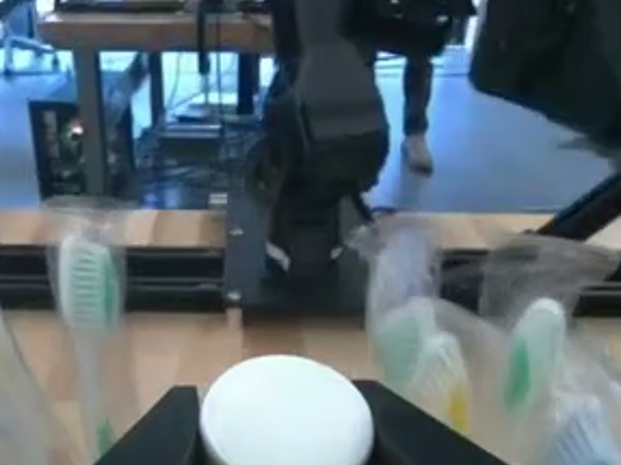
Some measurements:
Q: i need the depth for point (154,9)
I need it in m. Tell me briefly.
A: That's 1.74 m.
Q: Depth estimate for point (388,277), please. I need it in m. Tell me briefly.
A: 0.20 m or so.
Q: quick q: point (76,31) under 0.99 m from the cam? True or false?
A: false
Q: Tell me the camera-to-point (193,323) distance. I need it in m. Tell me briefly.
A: Estimated at 0.51 m.
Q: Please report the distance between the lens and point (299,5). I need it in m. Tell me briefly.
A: It's 0.46 m away.
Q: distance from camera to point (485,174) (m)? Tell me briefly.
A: 2.99 m or so.
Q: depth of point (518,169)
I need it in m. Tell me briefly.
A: Roughly 3.05 m.
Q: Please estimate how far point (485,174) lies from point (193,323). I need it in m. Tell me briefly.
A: Best guess: 2.62 m.
